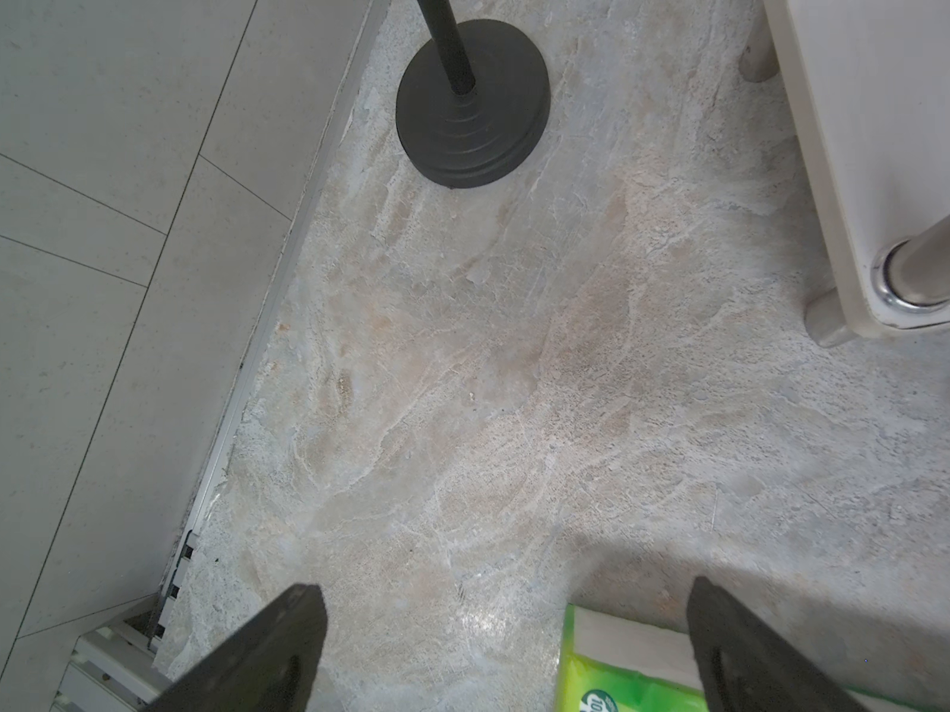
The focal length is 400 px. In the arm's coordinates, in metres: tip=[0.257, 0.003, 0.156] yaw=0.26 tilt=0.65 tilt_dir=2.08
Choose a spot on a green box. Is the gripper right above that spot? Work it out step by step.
Green box: at (621, 673)
Spot straight below the gripper: (555, 502)
Offset right in the image ≈ 0.031 m
Offset up in the image ≈ -0.056 m
Image right, in the arm's axes = (cos(yaw), sin(yaw)) = (cos(0.26), sin(0.26)) = (0.966, 0.257)
Image up, in the arm's axes = (-sin(yaw), cos(yaw)) = (-0.257, 0.966)
Move = offset right × image right + offset up × image up = 0.031 × (0.966, 0.257) + (-0.056) × (-0.257, 0.966) = (0.044, -0.046) m
Goal = tip + move = (0.257, 0.003) + (0.044, -0.046) = (0.301, -0.043) m
Distance to move = √(0.044² + (-0.046)²) = 0.064 m
Lined up (within 0.02 m)? 0.064 ≥ 0.02, so no
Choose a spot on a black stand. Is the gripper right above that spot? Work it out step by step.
Black stand: at (471, 104)
Spot straight below the gripper: (555, 502)
Offset right in the image ≈ -0.051 m
Offset up in the image ≈ 0.244 m
Image right, in the arm's axes = (cos(yaw), sin(yaw)) = (cos(0.26), sin(0.26)) = (0.966, 0.257)
Image up, in the arm's axes = (-sin(yaw), cos(yaw)) = (-0.257, 0.966)
Move = offset right × image right + offset up × image up = -0.051 × (0.966, 0.257) + 0.244 × (-0.257, 0.966) = (-0.112, 0.223) m
Goal = tip + move = (0.257, 0.003) + (-0.112, 0.223) = (0.145, 0.226) m
Distance to move = √((-0.112)² + 0.223²) = 0.250 m
Lined up (within 0.02 m)? 0.250 ≥ 0.02, so no
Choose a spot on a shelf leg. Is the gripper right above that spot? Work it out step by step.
Shelf leg: at (917, 264)
Spot straight below the gripper: (555, 502)
Offset right in the image ≈ 0.141 m
Offset up in the image ≈ 0.095 m
Image right, in the arm's axes = (cos(yaw), sin(yaw)) = (cos(0.26), sin(0.26)) = (0.966, 0.257)
Image up, in the arm's axes = (-sin(yaw), cos(yaw)) = (-0.257, 0.966)
Move = offset right × image right + offset up × image up = 0.141 × (0.966, 0.257) + 0.095 × (-0.257, 0.966) = (0.112, 0.128) m
Goal = tip + move = (0.257, 0.003) + (0.112, 0.128) = (0.369, 0.131) m
Distance to move = √(0.112² + 0.128²) = 0.170 m
Lined up (within 0.02 m)? 0.170 ≥ 0.02, so no
